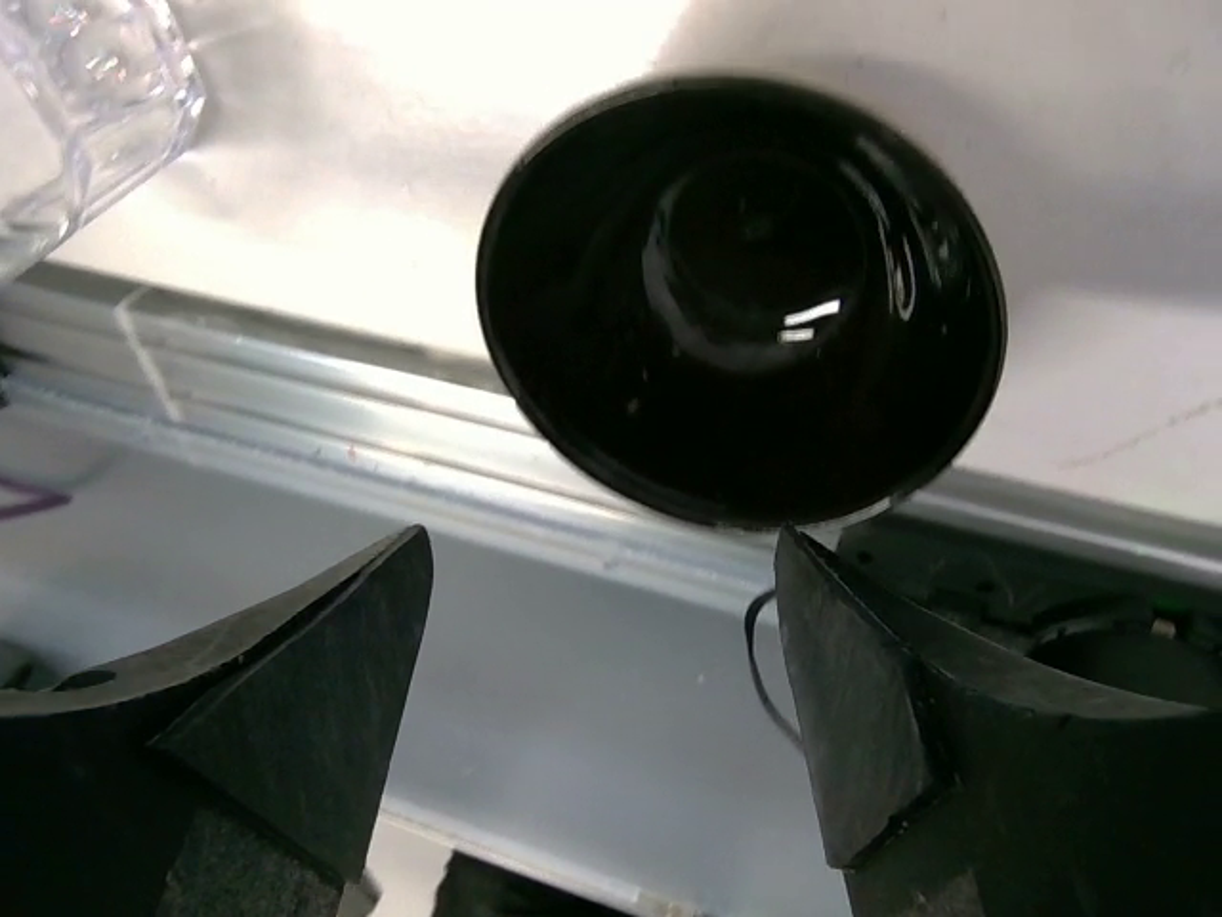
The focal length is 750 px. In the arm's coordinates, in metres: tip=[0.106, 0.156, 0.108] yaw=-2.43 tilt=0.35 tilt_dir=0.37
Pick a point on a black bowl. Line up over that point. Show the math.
Black bowl: at (745, 310)
Going straight down, the gripper lands at: (704, 328)
Gap right in the image ~ 0.009 m
Gap up in the image ~ 0.004 m
Image right, in the arm's axes = (cos(yaw), sin(yaw)) = (cos(-2.43), sin(-2.43)) = (-0.757, -0.653)
Image up, in the arm's axes = (-sin(yaw), cos(yaw)) = (0.653, -0.757)
Move = gap right * image right + gap up * image up = 0.009 * (-0.757, -0.653) + 0.004 * (0.653, -0.757) = (-0.004, -0.009) m
Goal = tip + move = (0.106, 0.156) + (-0.004, -0.009) = (0.102, 0.147) m
Distance to move = sqrt((-0.004)**2 + (-0.009)**2) = 0.010 m
Already lined up (within 0.02 m)? 0.010 < 0.02, so yes
